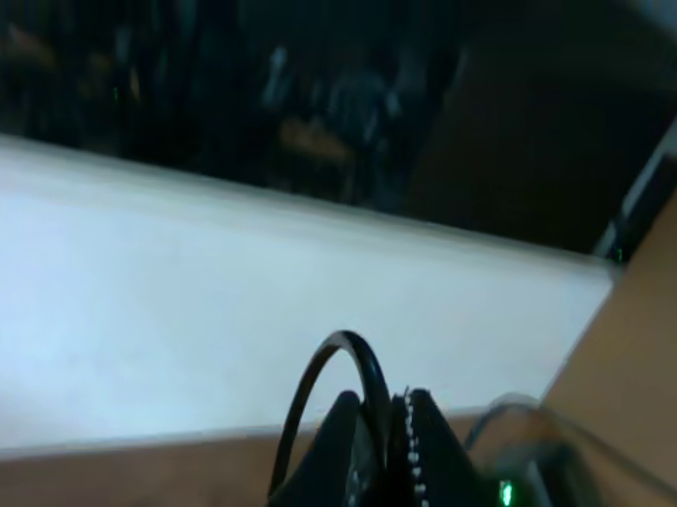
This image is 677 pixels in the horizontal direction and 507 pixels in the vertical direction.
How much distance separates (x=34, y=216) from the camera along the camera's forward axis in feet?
1.552

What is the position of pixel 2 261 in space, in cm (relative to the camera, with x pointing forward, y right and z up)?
(48.3, -32.9, -0.8)

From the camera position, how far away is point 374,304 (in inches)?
27.87

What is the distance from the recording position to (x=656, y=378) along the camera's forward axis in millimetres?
854

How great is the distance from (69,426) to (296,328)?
30.3 cm

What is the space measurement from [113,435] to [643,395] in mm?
948

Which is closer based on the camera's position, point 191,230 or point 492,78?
point 191,230

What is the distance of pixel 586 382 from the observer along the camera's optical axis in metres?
0.983

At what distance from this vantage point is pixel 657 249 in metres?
0.884

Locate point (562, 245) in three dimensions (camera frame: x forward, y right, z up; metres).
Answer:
(0.971, 0.496, 0.018)

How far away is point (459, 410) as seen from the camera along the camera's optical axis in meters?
0.954

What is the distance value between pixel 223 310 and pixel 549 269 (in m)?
0.601

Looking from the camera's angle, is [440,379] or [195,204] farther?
[440,379]

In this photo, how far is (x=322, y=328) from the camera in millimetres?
689

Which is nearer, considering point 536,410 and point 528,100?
point 528,100

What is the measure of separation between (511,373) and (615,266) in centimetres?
33.8

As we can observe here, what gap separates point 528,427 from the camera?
1000mm

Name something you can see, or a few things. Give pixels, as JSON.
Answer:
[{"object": "black cable", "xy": [374, 379]}]
